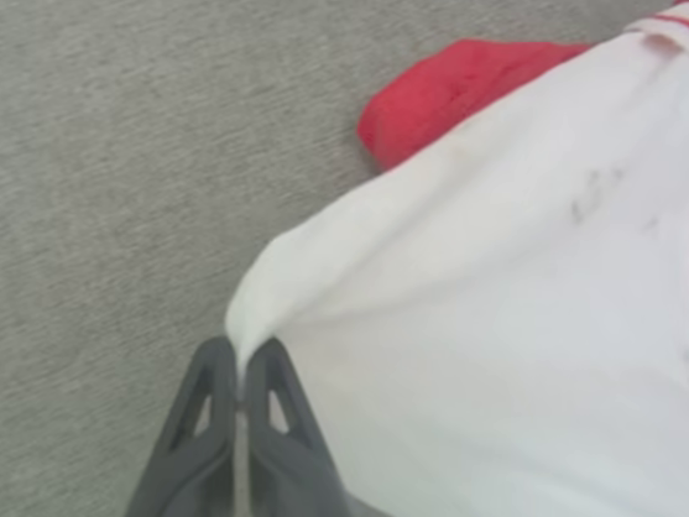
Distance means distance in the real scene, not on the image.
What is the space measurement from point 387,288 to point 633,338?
0.223ft

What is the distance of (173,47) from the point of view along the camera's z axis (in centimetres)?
18.0

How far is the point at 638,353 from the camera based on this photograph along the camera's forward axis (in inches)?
6.36

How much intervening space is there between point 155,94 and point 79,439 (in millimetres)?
100

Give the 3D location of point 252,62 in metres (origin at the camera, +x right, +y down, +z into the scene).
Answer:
(-0.027, -0.058, 0.182)

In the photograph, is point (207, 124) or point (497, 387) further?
point (207, 124)

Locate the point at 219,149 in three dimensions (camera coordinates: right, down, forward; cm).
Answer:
(-3.6, -3.1, 17.2)

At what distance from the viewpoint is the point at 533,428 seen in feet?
0.489

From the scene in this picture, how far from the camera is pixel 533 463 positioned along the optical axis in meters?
0.148

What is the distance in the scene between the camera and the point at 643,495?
0.153 meters

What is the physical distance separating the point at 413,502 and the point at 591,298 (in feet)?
0.222

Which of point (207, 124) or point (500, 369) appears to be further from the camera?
point (207, 124)

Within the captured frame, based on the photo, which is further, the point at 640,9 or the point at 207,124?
the point at 640,9

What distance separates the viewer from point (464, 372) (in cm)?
14.7

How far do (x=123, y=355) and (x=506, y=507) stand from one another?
10.4 centimetres

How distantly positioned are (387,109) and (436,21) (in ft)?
0.142

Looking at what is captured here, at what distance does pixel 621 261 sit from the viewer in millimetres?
163

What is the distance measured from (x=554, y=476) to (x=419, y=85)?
10.6cm

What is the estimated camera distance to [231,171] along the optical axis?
171 mm

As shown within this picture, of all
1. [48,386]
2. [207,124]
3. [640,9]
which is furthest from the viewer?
[640,9]

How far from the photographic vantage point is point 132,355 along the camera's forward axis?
6.01 inches

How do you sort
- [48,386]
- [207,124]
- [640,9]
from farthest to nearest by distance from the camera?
[640,9]
[207,124]
[48,386]

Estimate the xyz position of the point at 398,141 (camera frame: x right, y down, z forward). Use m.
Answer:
(0.014, -0.031, 0.171)
